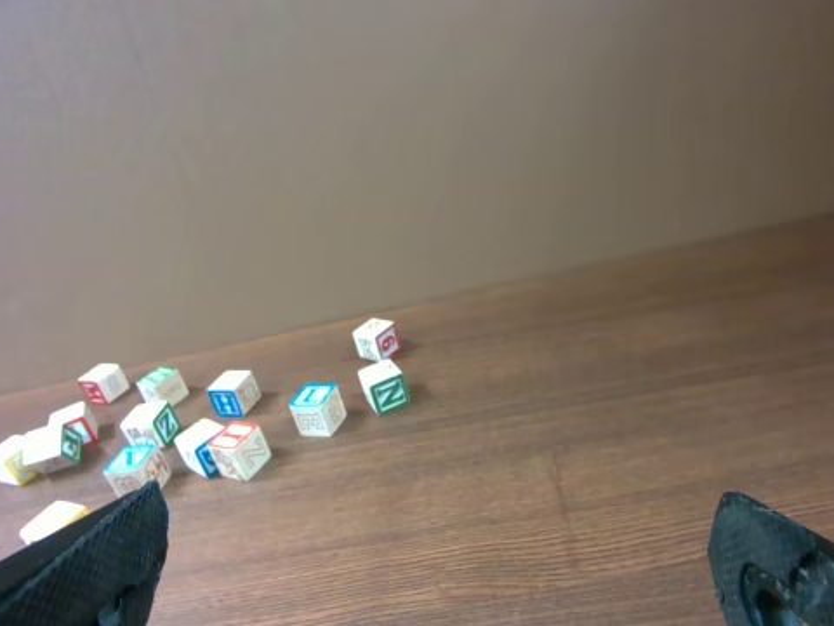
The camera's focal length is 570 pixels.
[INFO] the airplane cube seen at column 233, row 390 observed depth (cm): 48.8
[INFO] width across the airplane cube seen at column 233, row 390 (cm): 4.6
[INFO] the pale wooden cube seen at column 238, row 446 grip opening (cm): 4.1
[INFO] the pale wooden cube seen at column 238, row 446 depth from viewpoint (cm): 41.0
